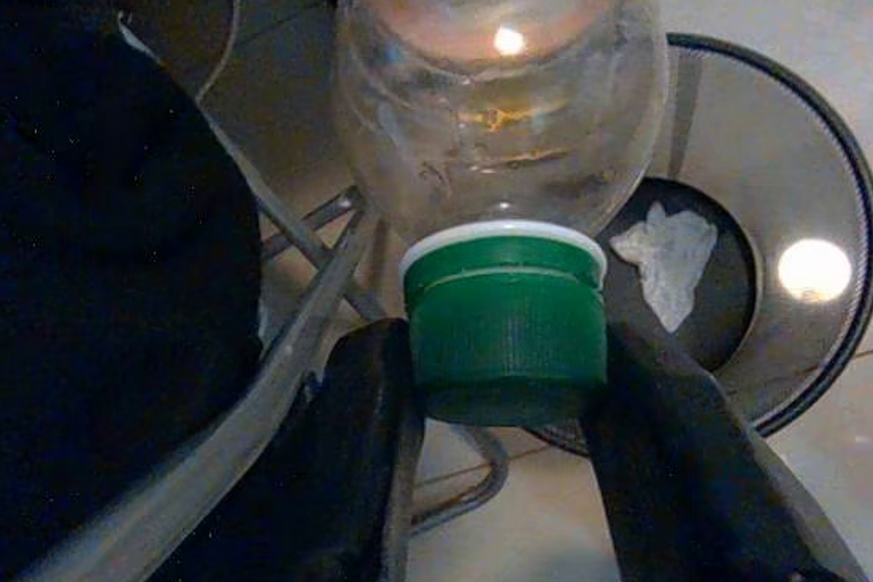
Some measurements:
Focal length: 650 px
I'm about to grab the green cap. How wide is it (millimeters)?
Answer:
Approximately 26 millimeters.
